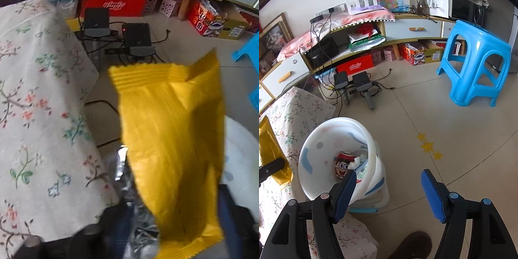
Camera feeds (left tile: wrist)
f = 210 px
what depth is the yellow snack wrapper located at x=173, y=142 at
9.3 centimetres

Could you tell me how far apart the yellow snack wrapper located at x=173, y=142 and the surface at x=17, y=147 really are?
14.5 centimetres

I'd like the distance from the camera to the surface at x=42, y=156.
16.9 centimetres

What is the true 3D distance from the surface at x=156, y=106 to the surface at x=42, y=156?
12.1 centimetres

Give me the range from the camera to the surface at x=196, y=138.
9.8 centimetres

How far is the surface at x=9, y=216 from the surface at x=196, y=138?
15.5 centimetres

